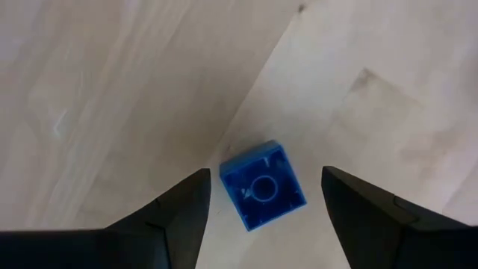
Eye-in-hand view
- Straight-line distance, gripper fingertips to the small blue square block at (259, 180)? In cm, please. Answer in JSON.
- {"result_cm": 0.4}
